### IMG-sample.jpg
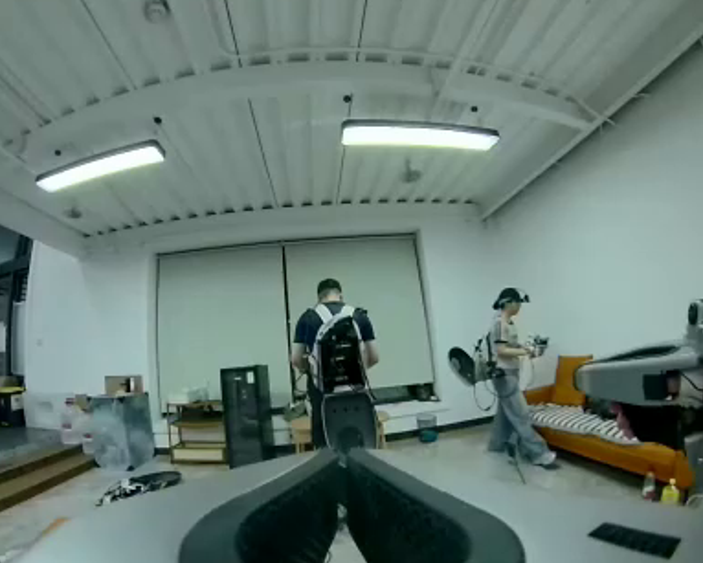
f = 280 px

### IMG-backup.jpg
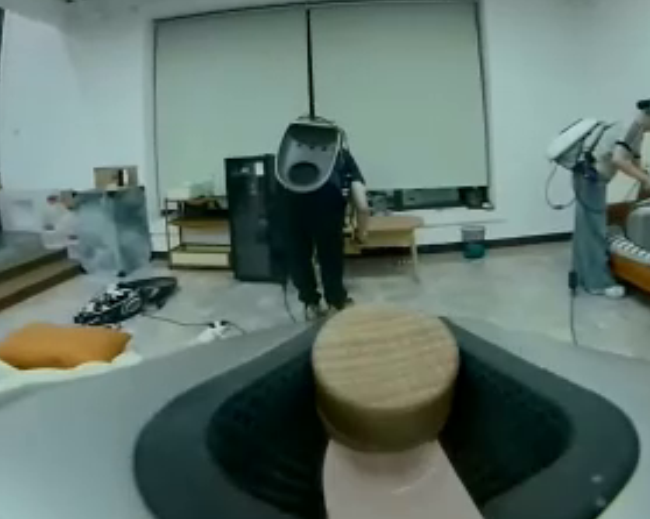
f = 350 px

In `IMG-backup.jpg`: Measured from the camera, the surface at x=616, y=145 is 173 cm away.
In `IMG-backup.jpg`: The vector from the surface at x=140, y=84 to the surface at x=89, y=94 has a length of 72 cm.
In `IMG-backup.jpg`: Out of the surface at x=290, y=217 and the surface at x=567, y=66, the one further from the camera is the surface at x=567, y=66.
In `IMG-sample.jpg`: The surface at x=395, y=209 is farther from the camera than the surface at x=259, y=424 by 135 cm.
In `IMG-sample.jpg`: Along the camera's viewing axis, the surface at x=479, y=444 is 253 cm out.
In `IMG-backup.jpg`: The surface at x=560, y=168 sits 306 cm from the camera.
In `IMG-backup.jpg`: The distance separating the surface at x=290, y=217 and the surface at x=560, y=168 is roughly 286 cm.
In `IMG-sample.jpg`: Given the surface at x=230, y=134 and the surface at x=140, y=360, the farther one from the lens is the surface at x=140, y=360.
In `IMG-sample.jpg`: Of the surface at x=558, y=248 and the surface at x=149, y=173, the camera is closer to the surface at x=149, y=173.
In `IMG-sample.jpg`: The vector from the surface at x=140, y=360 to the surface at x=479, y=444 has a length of 416 cm.
